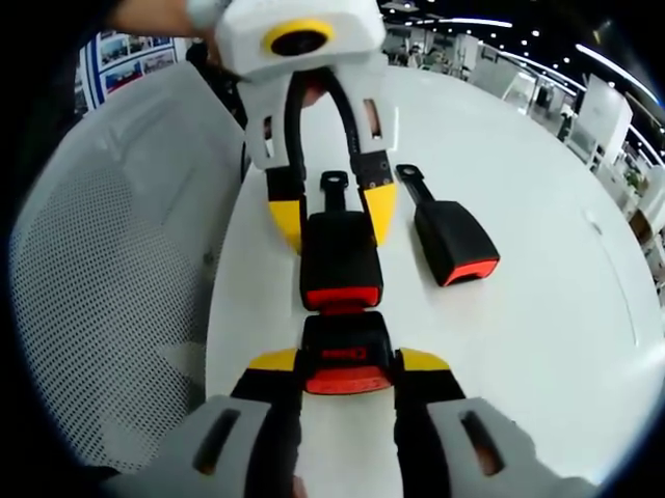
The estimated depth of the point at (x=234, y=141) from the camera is 25.7 cm.
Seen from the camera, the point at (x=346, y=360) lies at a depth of 10.5 cm.
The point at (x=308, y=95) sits 12.1 cm from the camera.
